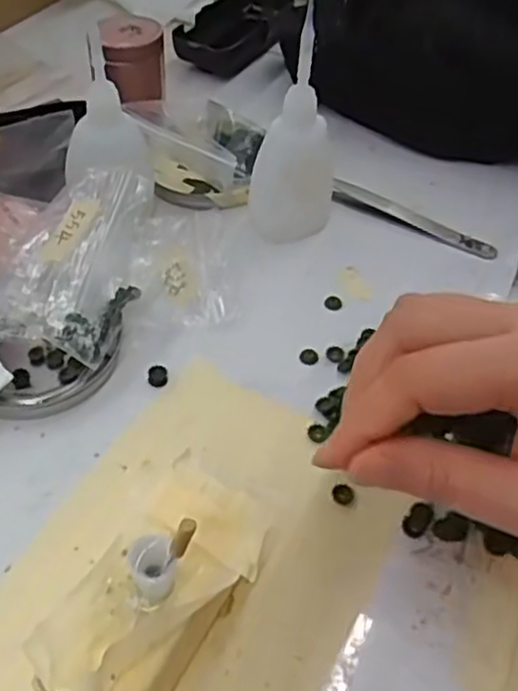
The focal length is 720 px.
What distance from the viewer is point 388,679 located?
0.242 metres

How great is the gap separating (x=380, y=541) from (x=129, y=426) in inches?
4.25

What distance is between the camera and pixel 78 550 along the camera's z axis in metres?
0.263

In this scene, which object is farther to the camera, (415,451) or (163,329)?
(163,329)

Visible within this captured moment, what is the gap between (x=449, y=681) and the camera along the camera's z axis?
0.244 m

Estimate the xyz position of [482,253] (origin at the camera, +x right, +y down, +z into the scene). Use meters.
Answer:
(0.116, -0.049, 0.380)

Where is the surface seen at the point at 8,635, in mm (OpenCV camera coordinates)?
(-84, 96, 243)

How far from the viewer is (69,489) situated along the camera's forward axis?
0.915 feet

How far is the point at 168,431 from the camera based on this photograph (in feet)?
0.978

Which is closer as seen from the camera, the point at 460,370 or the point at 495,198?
the point at 460,370

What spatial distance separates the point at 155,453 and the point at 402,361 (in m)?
0.111

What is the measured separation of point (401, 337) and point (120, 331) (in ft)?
0.442

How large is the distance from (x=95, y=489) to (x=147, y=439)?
29mm

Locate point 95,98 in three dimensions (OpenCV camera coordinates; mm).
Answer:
(-79, -119, 331)

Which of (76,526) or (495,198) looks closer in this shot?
(76,526)

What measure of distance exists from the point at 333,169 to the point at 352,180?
0.52 inches

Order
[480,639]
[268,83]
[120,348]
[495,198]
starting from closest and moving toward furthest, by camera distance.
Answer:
[480,639] → [120,348] → [495,198] → [268,83]

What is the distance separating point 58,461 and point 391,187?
0.783 ft

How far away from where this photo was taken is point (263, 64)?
1.669 ft

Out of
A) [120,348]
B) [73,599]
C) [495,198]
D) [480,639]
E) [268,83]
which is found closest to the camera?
[73,599]

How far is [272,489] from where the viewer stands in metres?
0.283

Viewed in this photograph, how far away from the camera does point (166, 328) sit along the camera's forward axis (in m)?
0.332

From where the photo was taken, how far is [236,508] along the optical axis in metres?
0.241
